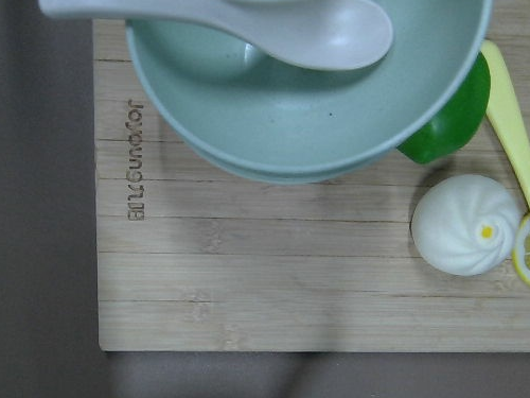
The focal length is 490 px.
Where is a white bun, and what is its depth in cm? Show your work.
Position in the image: (465, 231)
Opposite edges: (452, 274), (477, 174)
Apparent size = √((477 − 452)² + (274 − 174)²) = 103 px
True size ≈ 5.9 cm
Distance from the camera = focal length × true size / apparent size = 490 × 5.9 / 103 = 28.1 cm
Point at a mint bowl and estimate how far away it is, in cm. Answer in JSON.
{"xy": [312, 109], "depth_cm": 23.4}
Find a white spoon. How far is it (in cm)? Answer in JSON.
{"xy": [237, 13], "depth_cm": 20.6}
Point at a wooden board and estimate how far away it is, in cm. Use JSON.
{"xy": [312, 290], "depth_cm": 30.9}
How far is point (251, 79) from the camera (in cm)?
23.7
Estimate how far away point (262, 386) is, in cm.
33.1
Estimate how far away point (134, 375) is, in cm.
32.6
